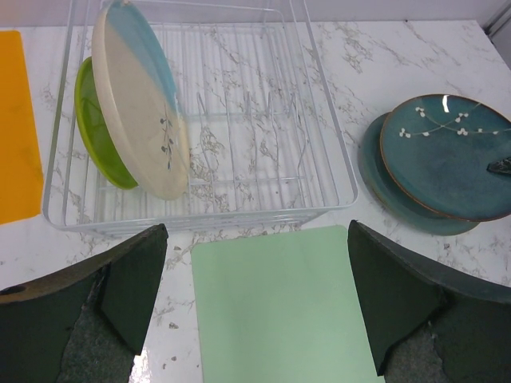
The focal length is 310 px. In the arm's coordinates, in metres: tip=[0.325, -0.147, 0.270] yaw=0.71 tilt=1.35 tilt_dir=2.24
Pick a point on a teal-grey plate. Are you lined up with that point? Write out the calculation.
Teal-grey plate: at (378, 181)
Spot straight below the gripper: (222, 303)
Gap right in the image ≈ 0.218 m
Gap up in the image ≈ 0.170 m
Image right, in the arm's axes = (cos(yaw), sin(yaw)) = (cos(0.71), sin(0.71)) = (0.758, 0.652)
Image up, in the arm's axes = (-sin(yaw), cos(yaw)) = (-0.652, 0.758)
Move = gap right × image right + gap up × image up = 0.218 × (0.758, 0.652) + 0.170 × (-0.652, 0.758) = (0.054, 0.271) m
Target = tip + move = (0.325, -0.147) + (0.054, 0.271) = (0.379, 0.124) m
Distance to move = √(0.054² + 0.271²) = 0.276 m
Lined up (within 0.02 m)? 0.276 ≥ 0.02, so no
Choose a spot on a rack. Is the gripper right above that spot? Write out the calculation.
Rack: at (272, 165)
Spot straight below the gripper: (222, 303)
Gap right in the image ≈ 0.065 m
Gap up in the image ≈ 0.195 m
Image right, in the arm's axes = (cos(yaw), sin(yaw)) = (cos(0.71), sin(0.71)) = (0.758, 0.652)
Image up, in the arm's axes = (-sin(yaw), cos(yaw)) = (-0.652, 0.758)
Move = gap right × image right + gap up × image up = 0.065 × (0.758, 0.652) + 0.195 × (-0.652, 0.758) = (-0.078, 0.190) m
Target = tip + move = (0.325, -0.147) + (-0.078, 0.190) = (0.247, 0.043) m
Distance to move = √((-0.078)² + 0.190²) = 0.205 m
Lined up (within 0.02 m)? 0.205 ≥ 0.02, so no
